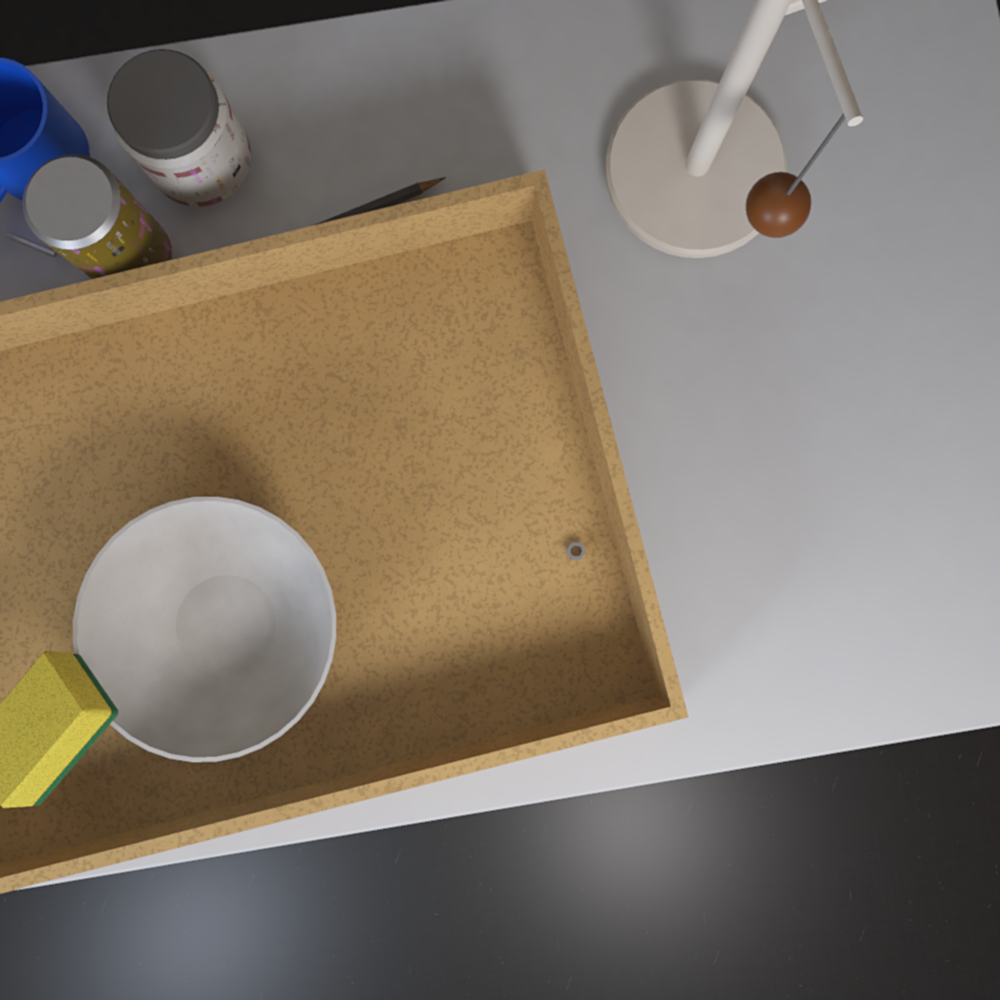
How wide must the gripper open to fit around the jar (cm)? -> approx. 7.9 cm
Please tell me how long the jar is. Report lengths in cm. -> approx. 11.9 cm
